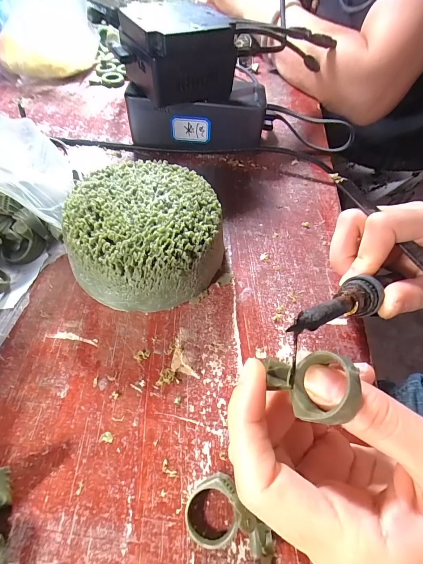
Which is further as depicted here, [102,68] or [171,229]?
[102,68]

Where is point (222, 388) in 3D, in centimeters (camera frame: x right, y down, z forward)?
(0.6, 6.2, 16.9)

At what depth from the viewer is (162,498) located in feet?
0.456

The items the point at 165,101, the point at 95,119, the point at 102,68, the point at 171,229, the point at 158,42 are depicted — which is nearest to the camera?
the point at 171,229

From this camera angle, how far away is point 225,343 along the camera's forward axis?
0.185m

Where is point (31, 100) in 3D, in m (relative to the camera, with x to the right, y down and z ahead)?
(-0.210, -0.212, 0.339)

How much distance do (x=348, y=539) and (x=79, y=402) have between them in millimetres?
137

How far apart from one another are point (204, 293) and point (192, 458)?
0.100 metres

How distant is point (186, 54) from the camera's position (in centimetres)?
22.4

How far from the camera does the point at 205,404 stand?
0.164 m

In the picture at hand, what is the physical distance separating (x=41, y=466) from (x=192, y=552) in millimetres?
82

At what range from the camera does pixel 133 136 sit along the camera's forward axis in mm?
294

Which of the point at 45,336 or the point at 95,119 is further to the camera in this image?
the point at 95,119

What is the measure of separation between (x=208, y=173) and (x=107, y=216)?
0.140 meters

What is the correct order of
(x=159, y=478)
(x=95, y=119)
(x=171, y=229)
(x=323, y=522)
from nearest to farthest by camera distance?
(x=323, y=522) → (x=159, y=478) → (x=171, y=229) → (x=95, y=119)

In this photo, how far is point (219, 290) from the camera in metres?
0.207

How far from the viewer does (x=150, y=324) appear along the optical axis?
7.49 inches

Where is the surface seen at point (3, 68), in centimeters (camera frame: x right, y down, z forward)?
(-25.8, -26.5, 36.1)

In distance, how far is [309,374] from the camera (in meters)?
0.113

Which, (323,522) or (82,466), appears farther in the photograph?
(82,466)

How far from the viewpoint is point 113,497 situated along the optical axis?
13.8 centimetres

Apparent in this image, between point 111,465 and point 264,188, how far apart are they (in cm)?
24.4

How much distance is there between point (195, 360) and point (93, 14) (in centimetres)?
54.0
